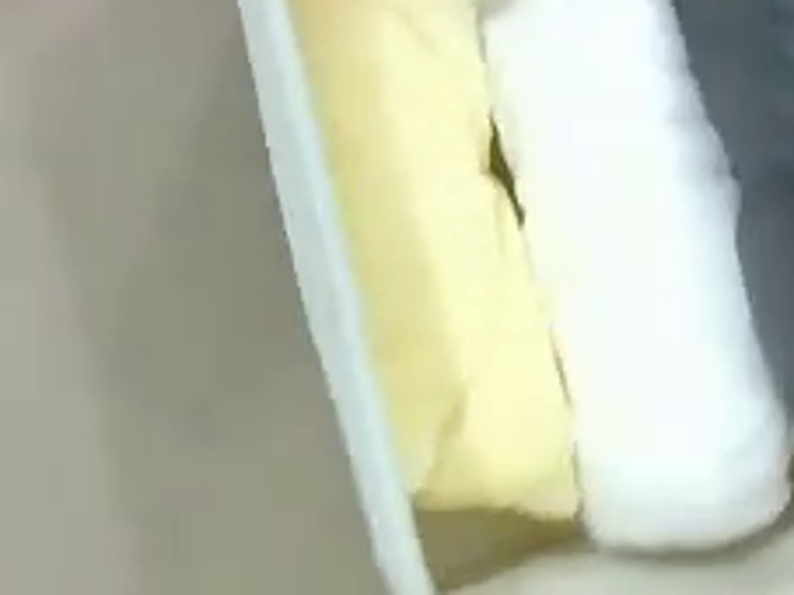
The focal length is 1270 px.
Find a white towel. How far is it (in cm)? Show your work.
Position in the image: (610, 148)
Edge pixels: (539, 283), (731, 240)
Apparent size = sqrt((731 - 539)^2 + (283 - 240)^2) = 197 px
Real size: about 6.9 cm
Distance from the camera = focal length * real size / apparent size = 1270 * 6.9 / 197 = 44.5 cm
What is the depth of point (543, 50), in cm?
43.0
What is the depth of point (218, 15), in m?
0.51
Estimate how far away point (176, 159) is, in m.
0.51
